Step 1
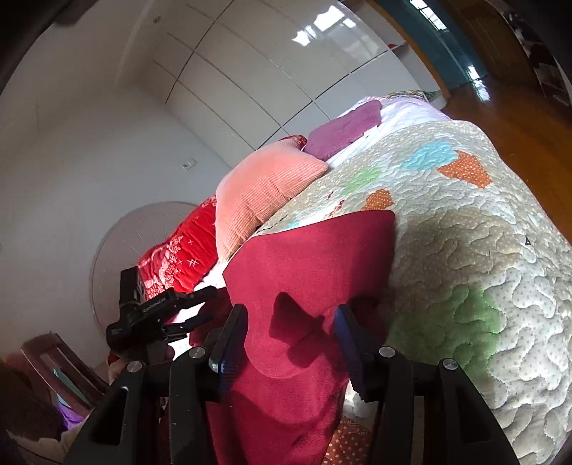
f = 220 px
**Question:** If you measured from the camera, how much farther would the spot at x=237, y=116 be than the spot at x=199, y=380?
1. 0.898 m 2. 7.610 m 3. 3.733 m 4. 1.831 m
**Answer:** 4

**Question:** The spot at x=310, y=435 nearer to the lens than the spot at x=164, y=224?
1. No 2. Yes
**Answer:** 2

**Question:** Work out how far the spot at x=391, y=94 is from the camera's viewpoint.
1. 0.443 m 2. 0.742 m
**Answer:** 2

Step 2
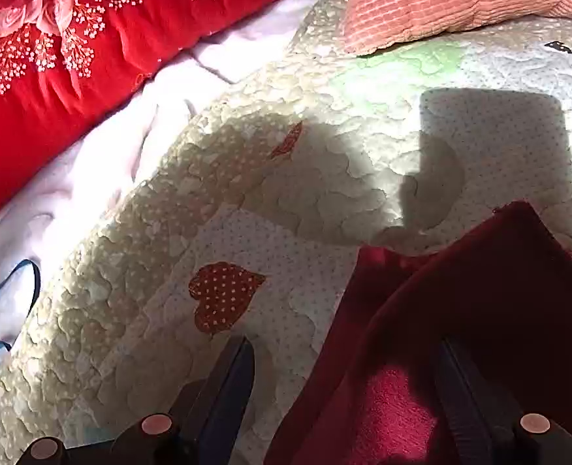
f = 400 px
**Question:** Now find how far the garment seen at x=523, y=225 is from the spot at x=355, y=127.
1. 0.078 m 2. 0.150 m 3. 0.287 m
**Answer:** 2

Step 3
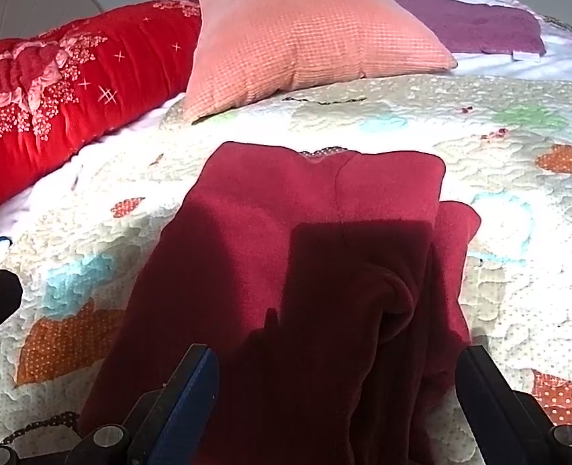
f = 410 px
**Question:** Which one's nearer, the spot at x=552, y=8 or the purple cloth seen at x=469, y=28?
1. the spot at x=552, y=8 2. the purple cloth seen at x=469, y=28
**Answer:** 2

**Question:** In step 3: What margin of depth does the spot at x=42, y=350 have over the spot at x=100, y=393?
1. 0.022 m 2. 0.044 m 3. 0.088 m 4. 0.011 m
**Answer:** 3

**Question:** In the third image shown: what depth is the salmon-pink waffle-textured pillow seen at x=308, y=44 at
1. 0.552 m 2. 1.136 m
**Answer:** 1

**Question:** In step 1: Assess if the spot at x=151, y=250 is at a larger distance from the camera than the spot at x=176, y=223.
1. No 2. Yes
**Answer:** 1

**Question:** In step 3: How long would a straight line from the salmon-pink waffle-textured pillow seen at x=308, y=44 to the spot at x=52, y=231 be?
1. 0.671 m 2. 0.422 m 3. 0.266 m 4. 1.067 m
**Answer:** 2

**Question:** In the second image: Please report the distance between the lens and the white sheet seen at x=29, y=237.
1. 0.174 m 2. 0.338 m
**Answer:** 2

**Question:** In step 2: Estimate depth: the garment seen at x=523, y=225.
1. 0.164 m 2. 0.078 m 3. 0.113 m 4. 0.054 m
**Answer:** 3

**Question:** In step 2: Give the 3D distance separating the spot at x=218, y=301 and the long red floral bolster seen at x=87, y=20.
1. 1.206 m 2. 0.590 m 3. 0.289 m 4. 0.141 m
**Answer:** 3

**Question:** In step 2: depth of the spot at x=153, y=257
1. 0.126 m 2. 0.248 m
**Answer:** 2

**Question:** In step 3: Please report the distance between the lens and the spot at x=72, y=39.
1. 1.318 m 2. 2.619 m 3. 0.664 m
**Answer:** 3

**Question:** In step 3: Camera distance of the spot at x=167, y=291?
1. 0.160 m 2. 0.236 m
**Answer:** 2

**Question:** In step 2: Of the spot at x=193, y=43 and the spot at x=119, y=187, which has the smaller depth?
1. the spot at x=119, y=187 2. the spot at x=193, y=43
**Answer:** 1

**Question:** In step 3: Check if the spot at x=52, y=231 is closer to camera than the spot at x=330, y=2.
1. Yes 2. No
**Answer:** 1

